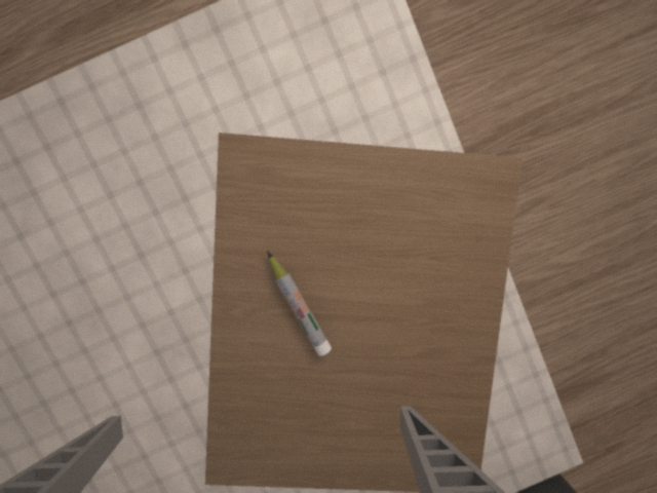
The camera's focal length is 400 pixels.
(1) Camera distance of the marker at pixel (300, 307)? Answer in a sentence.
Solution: It's roughly 37.7 centimetres from the lens.
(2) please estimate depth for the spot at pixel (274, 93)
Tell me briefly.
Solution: Somewhere near 36.6 centimetres.
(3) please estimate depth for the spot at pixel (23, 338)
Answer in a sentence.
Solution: I'd say 38.4 centimetres.
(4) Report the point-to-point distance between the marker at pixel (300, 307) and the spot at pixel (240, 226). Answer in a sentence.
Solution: I get 9.5 centimetres.
